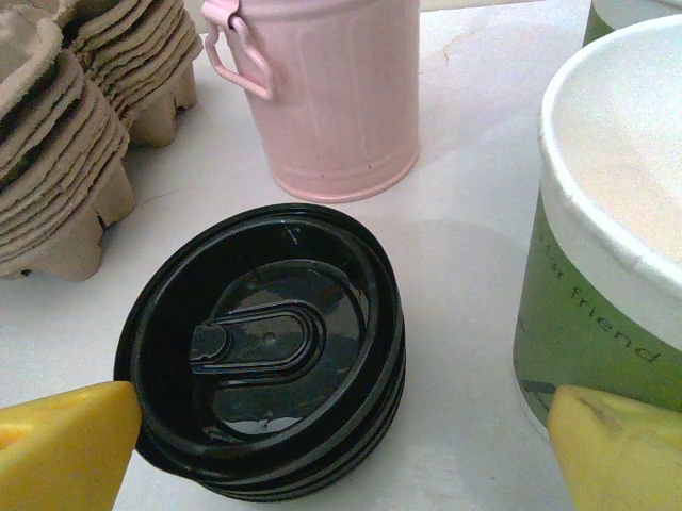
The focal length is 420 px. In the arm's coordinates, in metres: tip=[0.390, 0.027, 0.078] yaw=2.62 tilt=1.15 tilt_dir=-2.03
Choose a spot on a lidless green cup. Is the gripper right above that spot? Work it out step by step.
Lidless green cup: at (597, 265)
Going straight down, the gripper lands at: (353, 427)
Error right in the image ≈ 0.046 m
Error up in the image ≈ 0.008 m
Image right, in the arm's axes = (cos(yaw), sin(yaw)) = (cos(2.62), sin(2.62)) = (-0.867, 0.498)
Image up, in the arm's axes = (-sin(yaw), cos(yaw)) = (-0.498, -0.867)
Move = error right · image right + error up · image up = 0.046 · (-0.867, 0.498) + 0.008 · (-0.498, -0.867) = (-0.044, 0.016) m
Target = tip + move = (0.390, 0.027) + (-0.044, 0.016) = (0.346, 0.043) m
Distance to move = √((-0.044)² + 0.016²) = 0.047 m
Lined up (within 0.02 m)? 0.047 ≥ 0.02, so no
